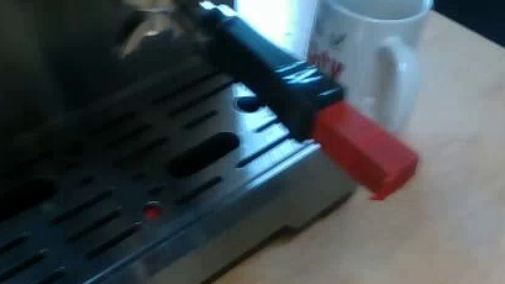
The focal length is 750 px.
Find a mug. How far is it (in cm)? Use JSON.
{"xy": [369, 24], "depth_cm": 51.1}
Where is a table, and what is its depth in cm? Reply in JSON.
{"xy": [463, 259], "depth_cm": 49.5}
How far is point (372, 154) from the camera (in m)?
0.307
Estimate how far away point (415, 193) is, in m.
0.536
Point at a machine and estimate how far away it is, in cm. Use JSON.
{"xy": [68, 222], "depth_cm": 40.0}
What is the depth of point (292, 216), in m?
0.462
